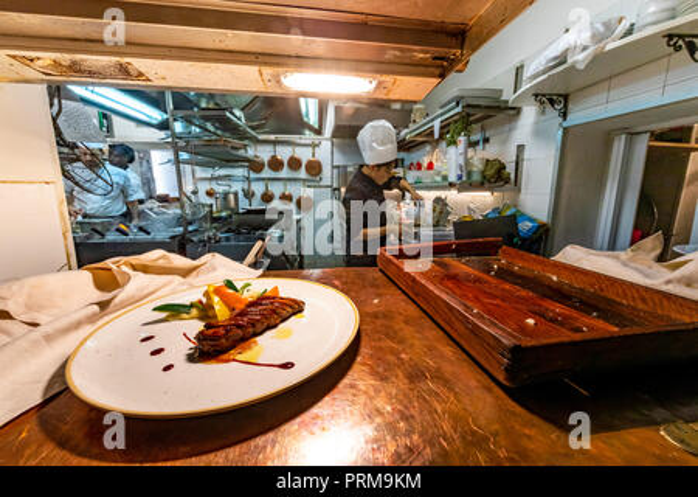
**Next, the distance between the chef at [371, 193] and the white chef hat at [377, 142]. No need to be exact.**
33 cm

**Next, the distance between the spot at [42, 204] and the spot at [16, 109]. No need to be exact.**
31 cm

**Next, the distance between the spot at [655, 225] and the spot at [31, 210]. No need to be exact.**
262 cm

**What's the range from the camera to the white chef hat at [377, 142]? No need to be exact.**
180 cm

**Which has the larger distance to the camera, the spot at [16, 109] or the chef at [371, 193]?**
The chef at [371, 193]

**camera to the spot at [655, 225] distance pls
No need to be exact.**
156 cm

